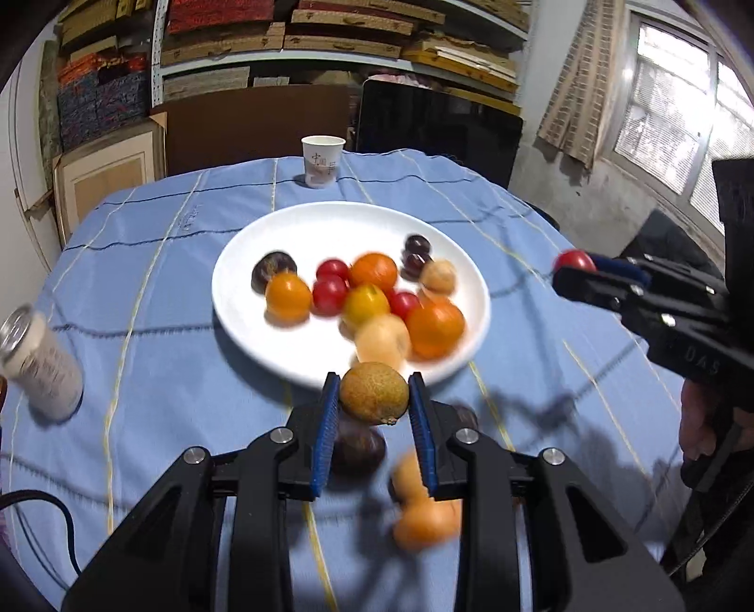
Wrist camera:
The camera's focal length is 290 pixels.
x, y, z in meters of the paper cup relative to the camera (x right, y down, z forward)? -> -0.079, -0.240, 0.417
